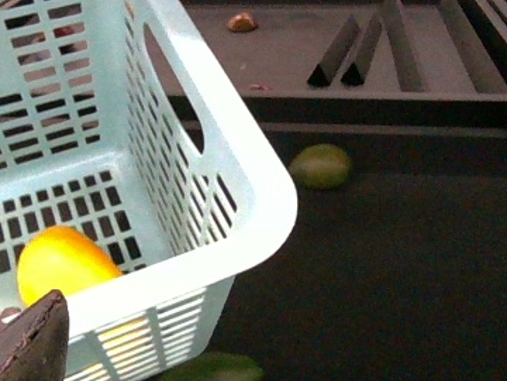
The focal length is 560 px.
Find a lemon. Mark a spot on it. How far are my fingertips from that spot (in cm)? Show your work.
Where the fingertips would meet: at (296, 315), depth: about 10.0 cm
Lemon: at (59, 260), depth: about 36.9 cm
Forward = object depth - fingertip depth = 36.9 - 10.0 = 26.9 cm
Right of the fingertips: about -13.5 cm
Down from the fingertips: about 2.5 cm
Distance = sqrt(forward^2 + right^2 + down^2) = sqrt(26.9^2 + (-13.5)^2 + 2.5^2) = 30.2 cm
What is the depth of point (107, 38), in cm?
41.9
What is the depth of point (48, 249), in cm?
36.9
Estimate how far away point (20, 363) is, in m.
0.08
